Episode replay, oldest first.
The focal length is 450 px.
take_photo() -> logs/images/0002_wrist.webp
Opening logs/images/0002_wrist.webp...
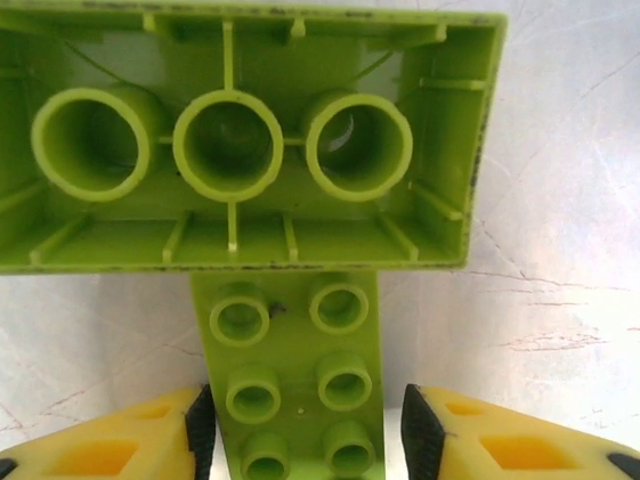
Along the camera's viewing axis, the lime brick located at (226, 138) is 6.8 centimetres out.
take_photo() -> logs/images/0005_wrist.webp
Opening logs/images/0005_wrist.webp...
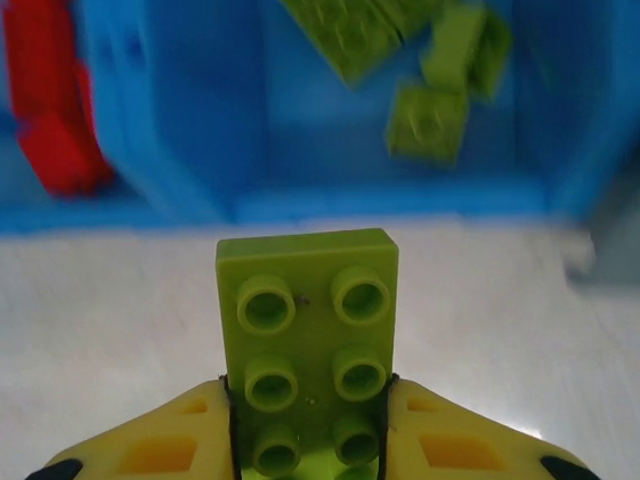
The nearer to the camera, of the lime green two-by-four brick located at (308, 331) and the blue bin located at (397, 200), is the lime green two-by-four brick.
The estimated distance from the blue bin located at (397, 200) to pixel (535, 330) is 11.2 centimetres.
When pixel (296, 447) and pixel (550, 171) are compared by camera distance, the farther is pixel (550, 171).
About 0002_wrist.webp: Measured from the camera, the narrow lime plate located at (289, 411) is 8.6 centimetres away.
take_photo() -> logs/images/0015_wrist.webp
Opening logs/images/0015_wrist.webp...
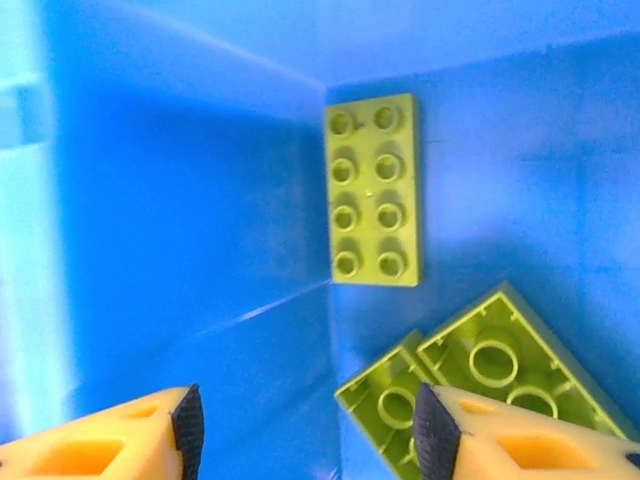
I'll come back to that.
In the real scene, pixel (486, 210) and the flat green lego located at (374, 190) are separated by 3.7 centimetres, point to point.
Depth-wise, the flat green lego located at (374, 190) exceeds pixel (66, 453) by 8.8 centimetres.
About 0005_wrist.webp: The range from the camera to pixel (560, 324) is 22.9 centimetres.
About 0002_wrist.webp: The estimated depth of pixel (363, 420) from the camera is 8.8 centimetres.
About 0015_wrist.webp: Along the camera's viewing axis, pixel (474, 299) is 15.2 centimetres out.
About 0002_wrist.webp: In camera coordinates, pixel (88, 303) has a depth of 8.0 centimetres.
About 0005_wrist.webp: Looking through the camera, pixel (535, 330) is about 23.2 centimetres away.
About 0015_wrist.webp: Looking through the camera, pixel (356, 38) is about 12.4 centimetres away.
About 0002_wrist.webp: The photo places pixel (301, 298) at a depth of 7.7 centimetres.
